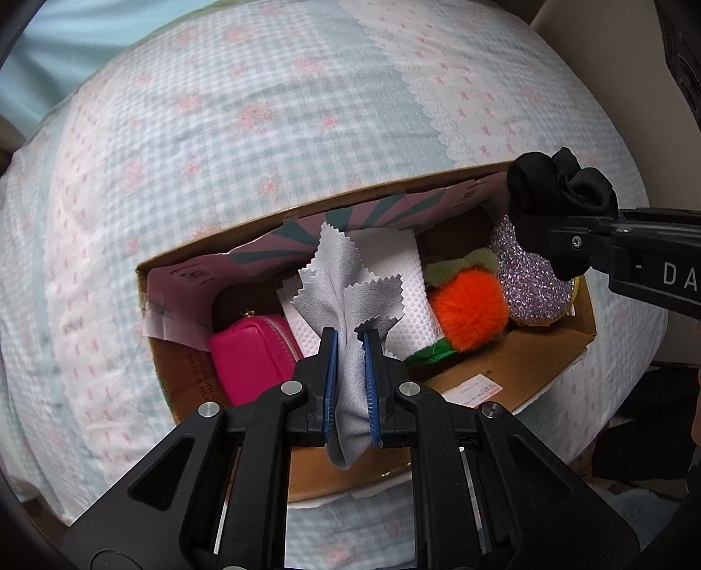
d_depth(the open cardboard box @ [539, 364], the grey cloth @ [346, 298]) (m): 0.04
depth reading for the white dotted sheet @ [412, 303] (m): 0.18
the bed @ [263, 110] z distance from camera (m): 0.27
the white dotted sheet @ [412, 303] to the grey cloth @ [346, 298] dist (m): 0.08
